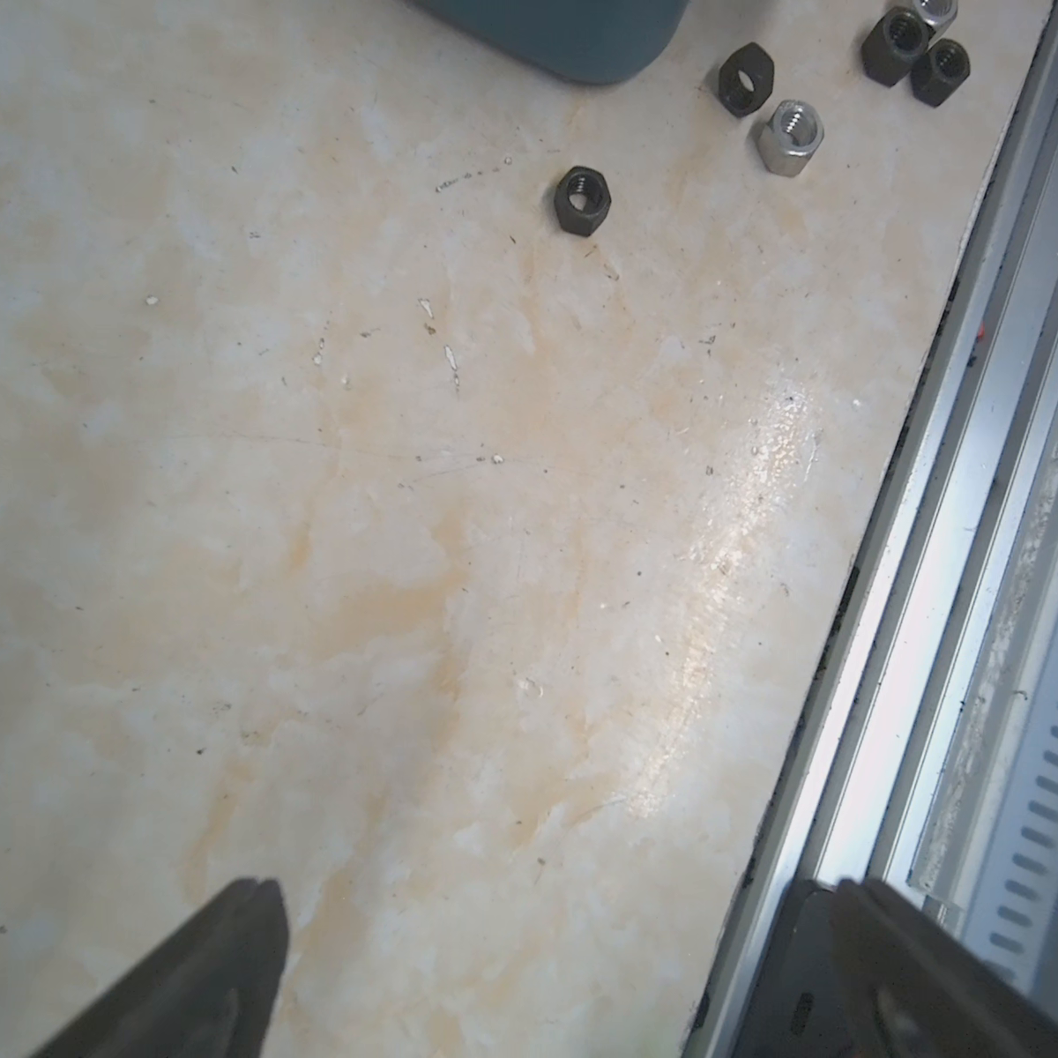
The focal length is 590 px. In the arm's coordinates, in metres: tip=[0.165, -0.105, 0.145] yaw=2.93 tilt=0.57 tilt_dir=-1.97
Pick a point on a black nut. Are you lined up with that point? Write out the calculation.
Black nut: at (581, 214)
Where the gripper would land: (498, 735)
Offset right in the picture ≈ 0.032 m
Offset up in the picture ≈ 0.193 m
Picture right, in the arm's axes = (cos(yaw), sin(yaw)) = (cos(2.93), sin(2.93)) = (-0.978, 0.210)
Picture up, in the arm's axes = (-sin(yaw), cos(yaw)) = (-0.210, -0.978)
Move = offset right · picture right + offset up · picture up = 0.032 · (-0.978, 0.210) + 0.193 · (-0.210, -0.978) = (-0.072, -0.182) m
Target = tip + move = (0.165, -0.105) + (-0.072, -0.182) = (0.093, -0.287) m
Length of the move = √((-0.072)² + (-0.182)²) = 0.196 m
Lined up (within 0.02 m)? 0.196 ≥ 0.02, so no
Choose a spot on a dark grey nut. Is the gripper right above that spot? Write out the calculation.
Dark grey nut: at (945, 63)
Where the gripper would land: (498, 735)
Offset right in the picture ≈ 0.204 m
Offset up in the picture ≈ 0.280 m
Picture right, in the arm's axes = (cos(yaw), sin(yaw)) = (cos(2.93), sin(2.93)) = (-0.978, 0.210)
Picture up, in the arm's axes = (-sin(yaw), cos(yaw)) = (-0.210, -0.978)
Move = offset right · picture right + offset up · picture up = 0.204 · (-0.978, 0.210) + 0.280 · (-0.210, -0.978) = (-0.258, -0.231) m
Target = tip + move = (0.165, -0.105) + (-0.258, -0.231) = (-0.093, -0.336) m
Length of the move = √((-0.258)² + (-0.231)²) = 0.346 m
Lined up (within 0.02 m)? 0.346 ≥ 0.02, so no
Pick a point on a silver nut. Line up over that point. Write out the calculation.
Silver nut: at (793, 137)
Where the gripper would land: (498, 735)
Offset right in the picture ≈ 0.130 m
Offset up in the picture ≈ 0.242 m
Picture right, in the arm's axes = (cos(yaw), sin(yaw)) = (cos(2.93), sin(2.93)) = (-0.978, 0.210)
Picture up, in the arm's axes = (-sin(yaw), cos(yaw)) = (-0.210, -0.978)
Move = offset right · picture right + offset up · picture up = 0.130 · (-0.978, 0.210) + 0.242 · (-0.210, -0.978) = (-0.178, -0.209) m
Target = tip + move = (0.165, -0.105) + (-0.178, -0.209) = (-0.013, -0.314) m
Length of the move = √((-0.178)² + (-0.209)²) = 0.275 m
Lined up before the move (within 0.02 m)? 0.275 ≥ 0.02, so no
